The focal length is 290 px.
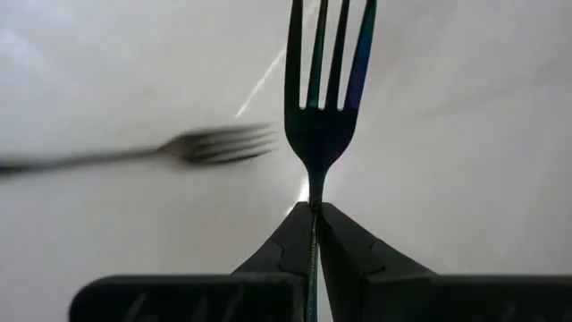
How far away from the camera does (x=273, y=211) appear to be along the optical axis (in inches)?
8.10

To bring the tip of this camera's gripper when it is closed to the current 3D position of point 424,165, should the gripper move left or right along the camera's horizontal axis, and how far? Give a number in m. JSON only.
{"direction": "right", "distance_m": 0.099}

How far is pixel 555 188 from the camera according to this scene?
25.7 cm

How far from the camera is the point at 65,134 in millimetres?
184

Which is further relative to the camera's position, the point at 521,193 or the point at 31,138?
the point at 521,193

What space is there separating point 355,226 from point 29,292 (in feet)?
0.68

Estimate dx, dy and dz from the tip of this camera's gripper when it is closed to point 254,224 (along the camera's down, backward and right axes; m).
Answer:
(0.023, -0.093, -0.034)

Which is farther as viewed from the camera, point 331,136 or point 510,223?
point 510,223

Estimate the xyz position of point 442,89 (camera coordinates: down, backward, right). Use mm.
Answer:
(-62, -241, 129)

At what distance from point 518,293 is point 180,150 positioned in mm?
192

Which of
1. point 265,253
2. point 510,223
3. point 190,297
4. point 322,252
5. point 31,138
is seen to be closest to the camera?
point 190,297

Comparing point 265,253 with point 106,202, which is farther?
point 106,202

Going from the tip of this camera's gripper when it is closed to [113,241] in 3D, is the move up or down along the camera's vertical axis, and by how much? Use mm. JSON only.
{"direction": "down", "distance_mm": 30}

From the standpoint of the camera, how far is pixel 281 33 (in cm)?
21.7

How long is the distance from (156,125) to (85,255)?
93 millimetres

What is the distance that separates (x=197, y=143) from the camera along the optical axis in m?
0.20

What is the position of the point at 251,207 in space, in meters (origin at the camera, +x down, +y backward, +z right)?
(0.030, -0.203, -0.026)

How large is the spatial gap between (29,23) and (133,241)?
0.507ft

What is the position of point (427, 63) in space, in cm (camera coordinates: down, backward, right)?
(-8.3, -24.0, 11.6)

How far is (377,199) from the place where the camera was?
222 mm

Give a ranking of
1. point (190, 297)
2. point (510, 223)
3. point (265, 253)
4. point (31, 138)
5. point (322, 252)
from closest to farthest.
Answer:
point (190, 297) < point (265, 253) < point (322, 252) < point (31, 138) < point (510, 223)

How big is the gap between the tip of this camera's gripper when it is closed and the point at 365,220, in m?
0.12

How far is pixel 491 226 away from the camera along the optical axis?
24.1 centimetres

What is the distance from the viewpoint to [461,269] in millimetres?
232

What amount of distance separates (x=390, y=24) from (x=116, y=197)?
24.2 centimetres

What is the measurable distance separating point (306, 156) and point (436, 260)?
185mm

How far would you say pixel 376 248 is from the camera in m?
0.07
